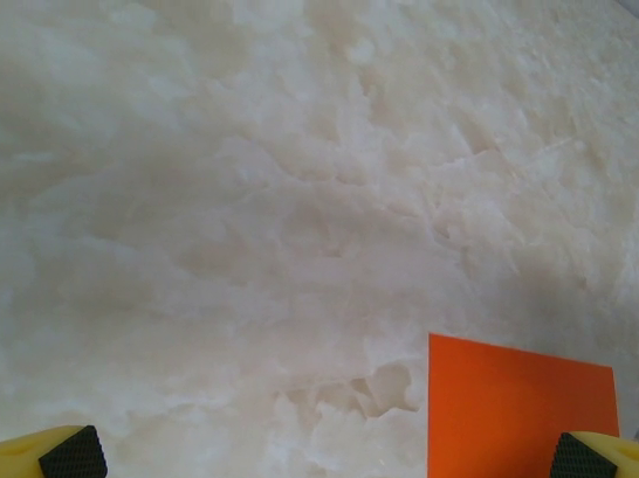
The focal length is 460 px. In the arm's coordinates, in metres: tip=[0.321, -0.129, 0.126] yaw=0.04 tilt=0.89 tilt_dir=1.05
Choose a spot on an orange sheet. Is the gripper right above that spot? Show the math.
Orange sheet: pixel (503, 403)
Going straight down, the gripper lands at: (173, 429)
Gap right in the image ≈ 0.204 m
Gap up in the image ≈ 0.013 m
Image right, in the arm's axes = (cos(yaw), sin(yaw)) = (cos(0.04), sin(0.04)) = (0.999, 0.040)
Image up, in the arm's axes = (-sin(yaw), cos(yaw)) = (-0.040, 0.999)
Move = gap right · image right + gap up · image up = 0.204 · (0.999, 0.040) + 0.013 · (-0.040, 0.999) = (0.203, 0.021) m
Goal = tip + move = (0.321, -0.129) + (0.203, 0.021) = (0.524, -0.108) m
Length of the move = √(0.203² + 0.021²) = 0.204 m
Lined up (within 0.02 m)? 0.204 ≥ 0.02, so no
